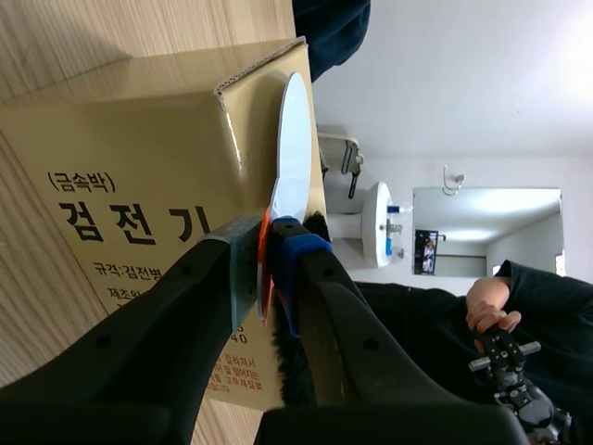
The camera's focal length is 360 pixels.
depth difference (pixel 465,189 farther than pixel 110,140) (millimetres) = 2363
the box at 120,158 camera depth (millimetres) = 130
depth excess of pixel 352,101 over the paddle at 292,154 (millimetres) = 1766
pixel 263,172 distance from lens (millimetres) = 137
depth diff pixel 474,264 - pixel 59,124 (millimetres) = 2405
pixel 300,191 z distance from camera (millimetres) = 155
distance from pixel 110,140 to the box at 120,158 (millimetres) = 7
